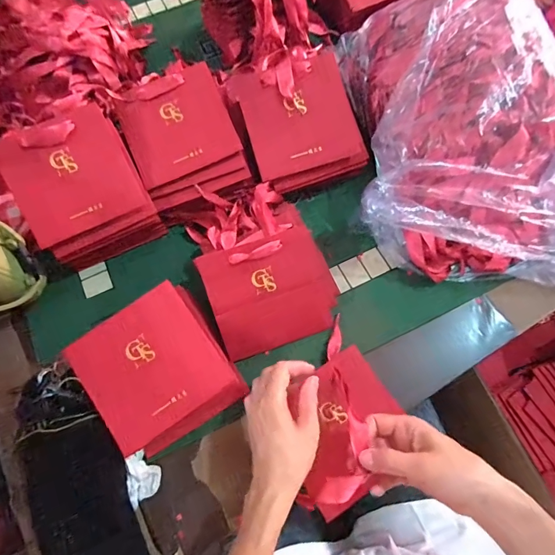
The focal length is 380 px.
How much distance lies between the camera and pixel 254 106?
499 millimetres

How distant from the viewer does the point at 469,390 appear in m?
0.536

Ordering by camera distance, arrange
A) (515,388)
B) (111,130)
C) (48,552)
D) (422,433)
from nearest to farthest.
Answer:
(422,433), (48,552), (111,130), (515,388)

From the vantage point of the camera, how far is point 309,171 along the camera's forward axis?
1.699 feet

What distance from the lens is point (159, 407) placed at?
16.44 inches

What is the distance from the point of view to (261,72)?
0.500 m

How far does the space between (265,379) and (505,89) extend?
42.6 cm

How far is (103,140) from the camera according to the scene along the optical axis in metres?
0.473

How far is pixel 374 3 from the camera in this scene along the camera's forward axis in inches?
24.24

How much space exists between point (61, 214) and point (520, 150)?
558mm

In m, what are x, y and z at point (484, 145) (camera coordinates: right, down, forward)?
(0.249, -0.159, 0.453)

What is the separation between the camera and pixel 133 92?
0.503 meters

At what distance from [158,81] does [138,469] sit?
1.612 ft

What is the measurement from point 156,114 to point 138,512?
488mm

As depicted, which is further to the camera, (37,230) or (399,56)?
(399,56)

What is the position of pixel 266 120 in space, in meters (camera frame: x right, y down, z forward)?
(-0.015, -0.209, 0.502)

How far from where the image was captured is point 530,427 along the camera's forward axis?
643 millimetres

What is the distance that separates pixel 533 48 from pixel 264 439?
541 mm

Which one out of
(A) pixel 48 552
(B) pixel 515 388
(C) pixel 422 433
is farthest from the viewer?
(B) pixel 515 388

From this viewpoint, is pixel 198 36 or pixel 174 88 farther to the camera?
pixel 198 36

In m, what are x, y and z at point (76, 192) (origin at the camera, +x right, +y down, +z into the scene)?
(-0.252, -0.106, 0.472)

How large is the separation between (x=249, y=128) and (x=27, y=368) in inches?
16.89

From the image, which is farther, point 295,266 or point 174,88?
point 174,88
